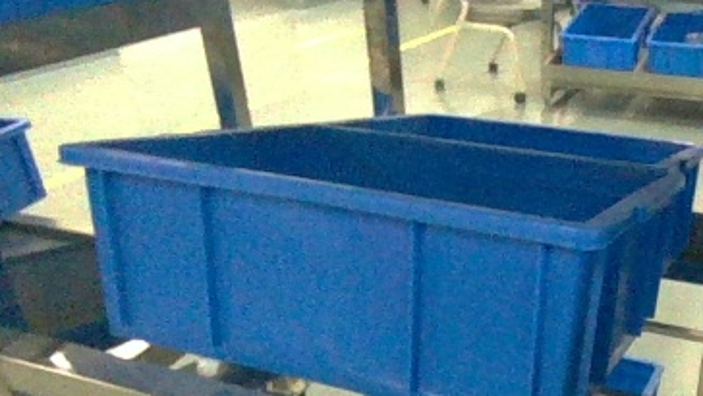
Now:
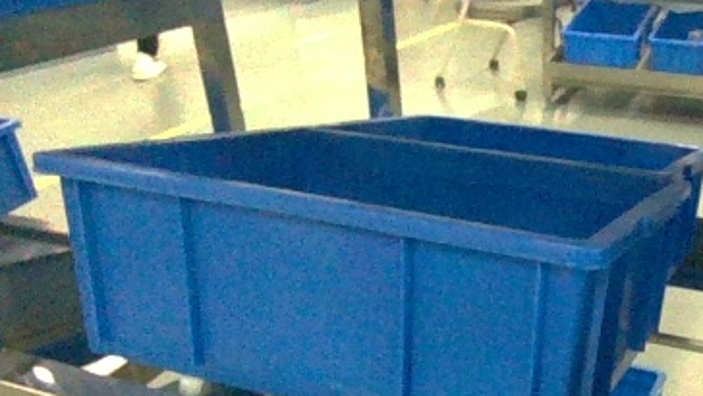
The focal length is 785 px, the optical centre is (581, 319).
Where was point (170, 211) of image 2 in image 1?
[191, 199]
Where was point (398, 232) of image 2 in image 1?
[407, 217]
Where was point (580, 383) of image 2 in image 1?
[579, 358]
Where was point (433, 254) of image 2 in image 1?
[440, 237]
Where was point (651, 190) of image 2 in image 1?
[647, 181]
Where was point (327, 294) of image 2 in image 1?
[339, 277]
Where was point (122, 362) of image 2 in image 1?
[145, 345]
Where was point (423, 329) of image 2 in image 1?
[431, 309]
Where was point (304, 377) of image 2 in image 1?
[317, 358]
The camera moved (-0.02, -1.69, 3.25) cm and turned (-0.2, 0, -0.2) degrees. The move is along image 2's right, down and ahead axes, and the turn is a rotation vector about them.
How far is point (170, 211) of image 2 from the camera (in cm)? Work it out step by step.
Same point in image 1: (191, 199)
Lens distortion: small
Corrected for the turn = (191, 199) rotated by (0.2, 0, 0.2) degrees = (191, 195)
Disparity in x = 191 - 170 = 21 px
Pixels from centre = 191 - 581 = -390 px
Depth = (focal length · move right - pixels from centre · move ahead) / disparity = (785 · (-0.02) - (-390) · 3.25) / 21 = (-15.7 - (-1267.5)) / 21 = 1251.8 / 21 = 59.6 cm
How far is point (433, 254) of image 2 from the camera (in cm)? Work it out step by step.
Same point in image 1: (440, 237)
Lens distortion: small
Corrected for the turn = (440, 237) rotated by (0.2, 0, 0.2) degrees = (440, 234)
Disparity in y = 234 - 254 = -20 px
Pixels from centre = 234 - 319 = -85 px
Depth = (focal length · move down - pixels from centre · move ahead) / disparity = (785 · (-1.69) - (-85) · 3.25) / (-20) = (-1326.65 - (-276.25)) / (-20) = -1050.4 / (-20) = 52.5 cm
